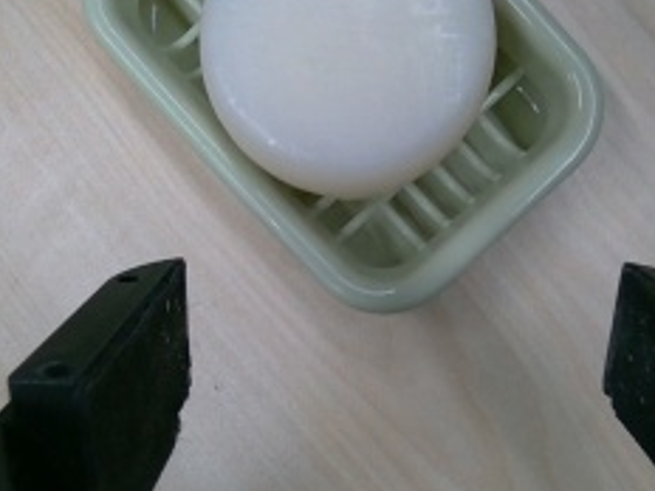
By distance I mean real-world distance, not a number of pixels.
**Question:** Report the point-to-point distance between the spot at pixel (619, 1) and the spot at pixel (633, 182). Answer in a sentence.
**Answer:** The spot at pixel (619, 1) and the spot at pixel (633, 182) are 52 mm apart.

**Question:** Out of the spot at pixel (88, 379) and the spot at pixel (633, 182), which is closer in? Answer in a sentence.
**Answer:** Of the spot at pixel (88, 379) and the spot at pixel (633, 182), the shallower in depth is the spot at pixel (88, 379).

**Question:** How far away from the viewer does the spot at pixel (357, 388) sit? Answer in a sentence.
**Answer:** The camera sees the spot at pixel (357, 388) at a depth of 183 mm.

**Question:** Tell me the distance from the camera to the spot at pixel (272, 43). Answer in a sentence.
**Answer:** The distance from the camera to the spot at pixel (272, 43) is 129 mm.

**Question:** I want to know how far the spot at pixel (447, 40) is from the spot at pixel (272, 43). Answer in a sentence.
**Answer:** Taking depth into account, the spot at pixel (447, 40) and the spot at pixel (272, 43) are 37 mm apart.

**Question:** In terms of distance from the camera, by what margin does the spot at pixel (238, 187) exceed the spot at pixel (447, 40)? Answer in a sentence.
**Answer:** Seen from the camera, the spot at pixel (238, 187) lies further off than the spot at pixel (447, 40) by about 24 mm.

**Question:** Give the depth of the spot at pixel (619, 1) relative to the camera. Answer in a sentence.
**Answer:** The spot at pixel (619, 1) has a depth from the camera of 174 mm.

